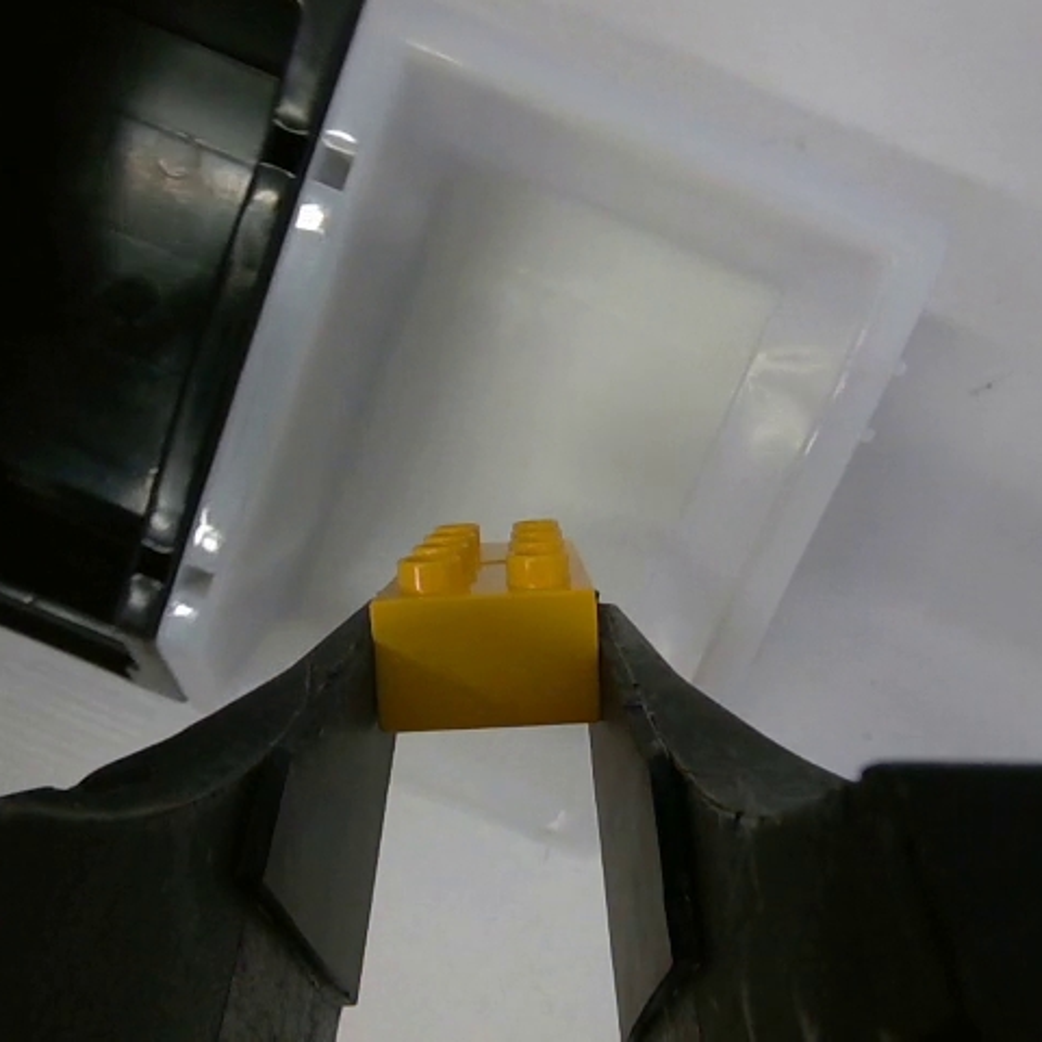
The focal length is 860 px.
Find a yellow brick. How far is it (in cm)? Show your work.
Position in the image: (485, 628)
Edges: (373, 632), (596, 619)
Size in the image = √((596 - 373)² + (632 - 619)²) = 223 px
Real size ≈ 3.3 cm
Depth = focal length · real size / size in the image = 860 · 3.3 / 223 = 12.7 cm
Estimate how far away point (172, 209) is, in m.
0.239
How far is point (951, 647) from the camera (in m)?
0.258
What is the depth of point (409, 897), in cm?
28.2
